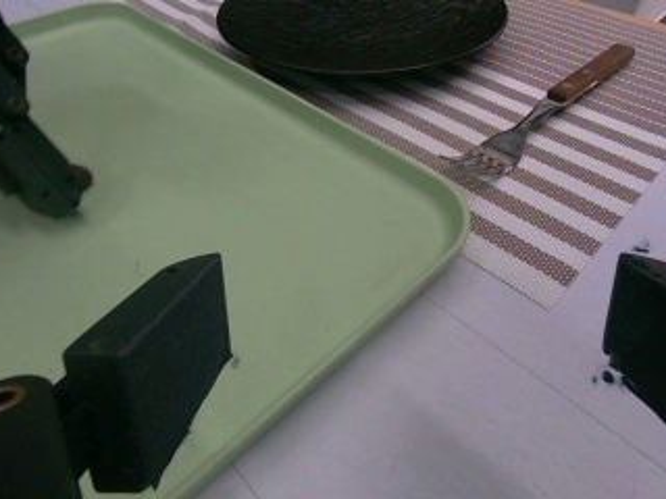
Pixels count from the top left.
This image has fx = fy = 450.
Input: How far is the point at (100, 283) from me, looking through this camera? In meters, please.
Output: Approx. 0.201 m
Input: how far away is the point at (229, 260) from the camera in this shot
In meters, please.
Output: Approx. 0.205 m
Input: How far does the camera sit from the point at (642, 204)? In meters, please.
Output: Approx. 0.211 m
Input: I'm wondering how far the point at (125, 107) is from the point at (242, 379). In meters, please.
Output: Approx. 0.207 m
